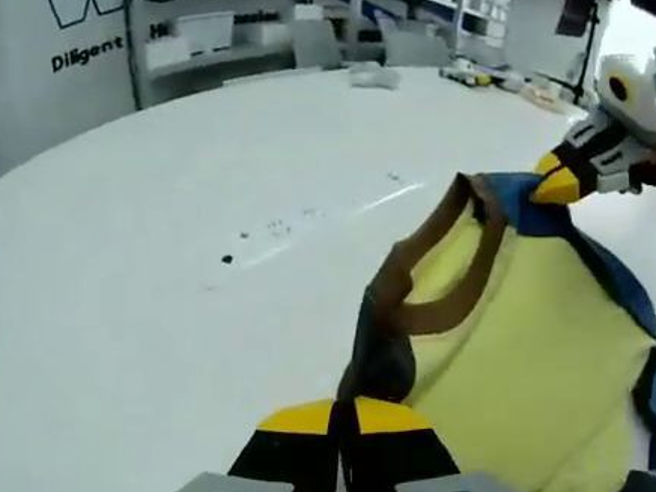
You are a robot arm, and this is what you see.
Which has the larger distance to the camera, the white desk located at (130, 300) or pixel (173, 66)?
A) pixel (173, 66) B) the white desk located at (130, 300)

A

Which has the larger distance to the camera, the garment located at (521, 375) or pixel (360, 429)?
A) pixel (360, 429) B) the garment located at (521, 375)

B

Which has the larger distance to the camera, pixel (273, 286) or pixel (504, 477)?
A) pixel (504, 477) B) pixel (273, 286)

B

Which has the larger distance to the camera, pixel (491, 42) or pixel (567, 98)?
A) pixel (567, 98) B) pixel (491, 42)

B

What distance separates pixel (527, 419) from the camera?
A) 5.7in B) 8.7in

A

